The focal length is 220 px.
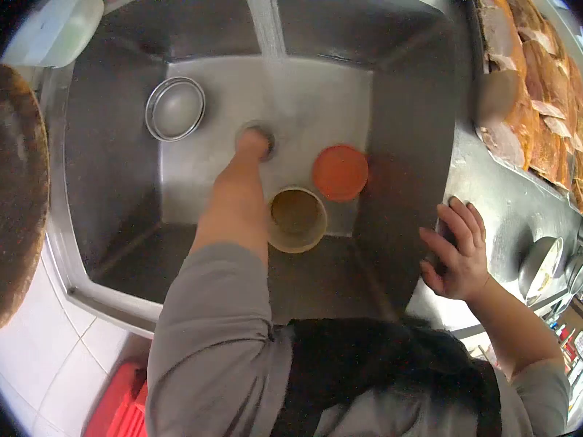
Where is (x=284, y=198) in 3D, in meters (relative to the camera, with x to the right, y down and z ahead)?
(-0.015, -0.045, 0.520)

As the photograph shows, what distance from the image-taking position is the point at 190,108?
0.463m

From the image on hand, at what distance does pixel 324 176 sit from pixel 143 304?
0.483m

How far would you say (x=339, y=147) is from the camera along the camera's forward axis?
52.8 cm

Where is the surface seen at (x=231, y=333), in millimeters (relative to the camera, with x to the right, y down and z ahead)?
(-48, 90, 155)

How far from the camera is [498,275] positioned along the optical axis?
0.941 ft

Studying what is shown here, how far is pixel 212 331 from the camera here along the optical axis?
0.492ft

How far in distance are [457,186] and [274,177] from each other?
0.430 m

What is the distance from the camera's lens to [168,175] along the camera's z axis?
565mm

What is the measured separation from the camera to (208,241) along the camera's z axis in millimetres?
246

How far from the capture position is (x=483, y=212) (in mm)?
249

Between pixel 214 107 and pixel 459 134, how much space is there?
0.555 m

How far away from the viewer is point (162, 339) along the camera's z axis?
0.142 metres

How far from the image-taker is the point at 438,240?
0.804 feet

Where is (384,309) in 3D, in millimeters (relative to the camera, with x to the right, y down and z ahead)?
(164, 162, 349)
